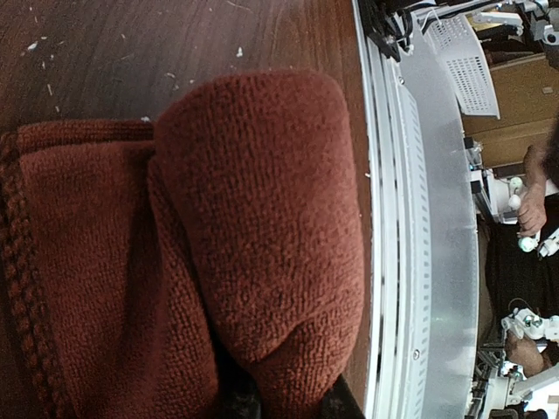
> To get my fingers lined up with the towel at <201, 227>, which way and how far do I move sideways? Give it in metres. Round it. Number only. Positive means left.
0.02
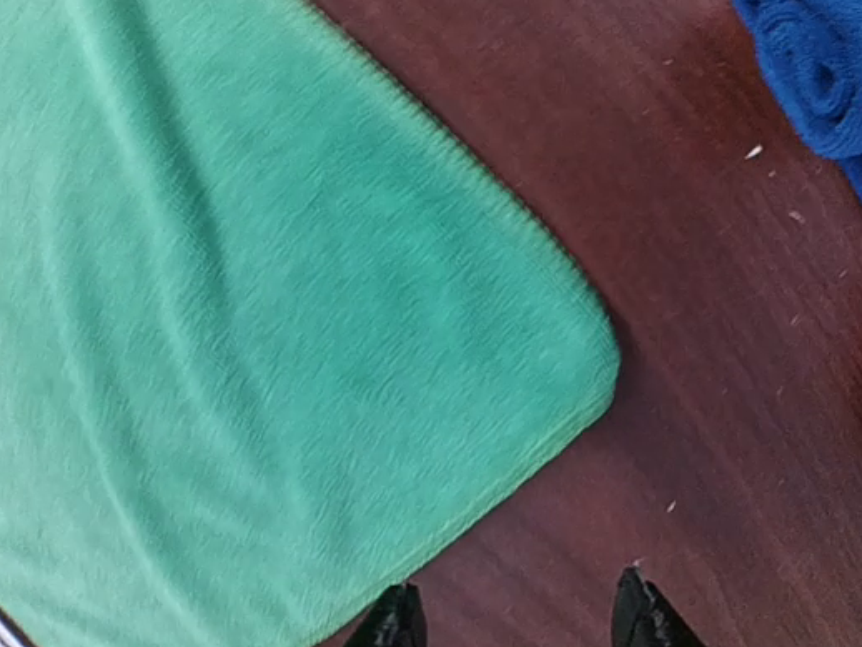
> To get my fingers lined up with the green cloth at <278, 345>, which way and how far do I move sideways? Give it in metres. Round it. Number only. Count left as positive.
0.07
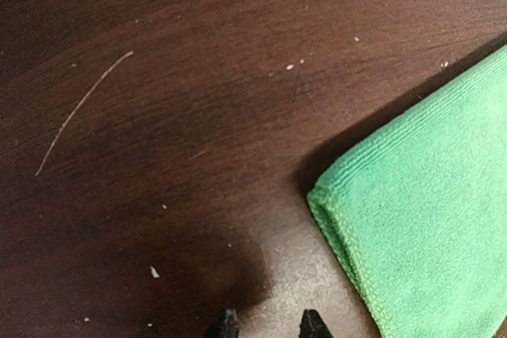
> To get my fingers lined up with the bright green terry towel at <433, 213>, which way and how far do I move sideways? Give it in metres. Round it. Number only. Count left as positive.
-0.07
